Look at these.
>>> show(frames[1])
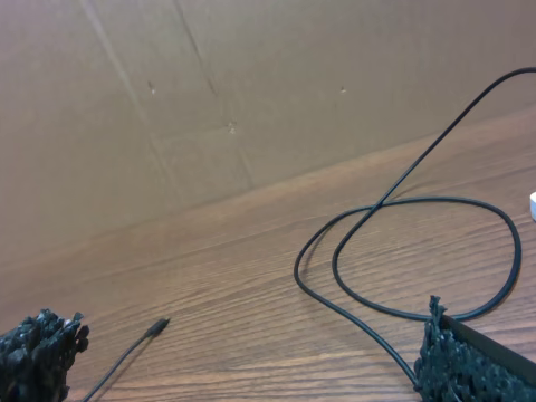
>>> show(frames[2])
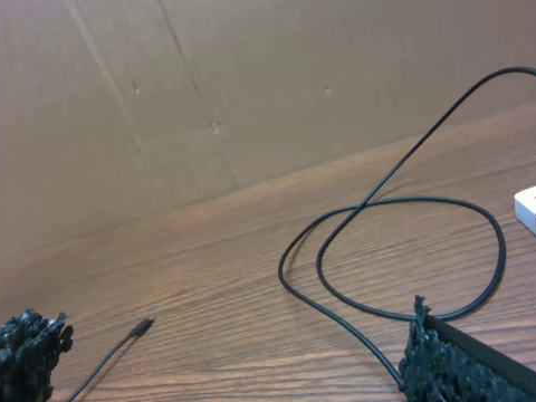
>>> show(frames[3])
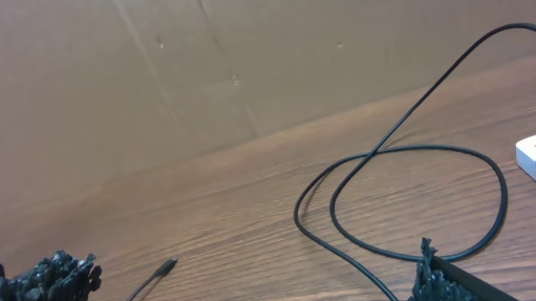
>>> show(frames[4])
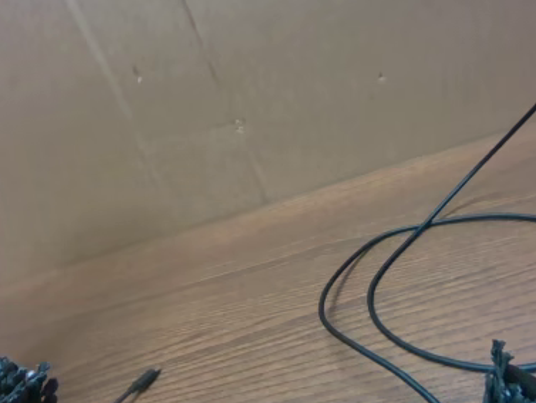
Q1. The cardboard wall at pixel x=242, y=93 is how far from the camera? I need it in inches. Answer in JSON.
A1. {"estimate_in": 23.7}

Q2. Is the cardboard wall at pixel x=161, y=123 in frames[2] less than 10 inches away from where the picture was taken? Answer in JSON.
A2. {"estimate": false}

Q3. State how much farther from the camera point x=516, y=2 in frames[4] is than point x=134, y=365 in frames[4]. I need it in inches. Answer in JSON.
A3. {"estimate_in": 2.9}

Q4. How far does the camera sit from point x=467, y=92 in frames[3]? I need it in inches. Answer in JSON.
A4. {"estimate_in": 20.2}

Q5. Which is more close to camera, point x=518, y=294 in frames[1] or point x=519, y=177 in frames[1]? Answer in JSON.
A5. {"estimate": "point x=518, y=294 in frames[1]"}

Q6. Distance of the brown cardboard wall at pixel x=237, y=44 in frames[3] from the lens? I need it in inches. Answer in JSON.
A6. {"estimate_in": 23.0}

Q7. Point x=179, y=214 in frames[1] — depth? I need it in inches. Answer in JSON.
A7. {"estimate_in": 27.0}

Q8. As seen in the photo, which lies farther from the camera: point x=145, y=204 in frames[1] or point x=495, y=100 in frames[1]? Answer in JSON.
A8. {"estimate": "point x=145, y=204 in frames[1]"}

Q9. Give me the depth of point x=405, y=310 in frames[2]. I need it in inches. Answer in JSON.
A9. {"estimate_in": 12.4}

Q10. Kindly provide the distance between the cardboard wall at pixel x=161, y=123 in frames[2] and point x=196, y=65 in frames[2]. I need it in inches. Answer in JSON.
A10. {"estimate_in": 4.6}

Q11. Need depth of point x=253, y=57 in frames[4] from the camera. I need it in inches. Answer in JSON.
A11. {"estimate_in": 22.8}

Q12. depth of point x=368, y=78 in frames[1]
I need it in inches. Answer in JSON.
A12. {"estimate_in": 21.9}

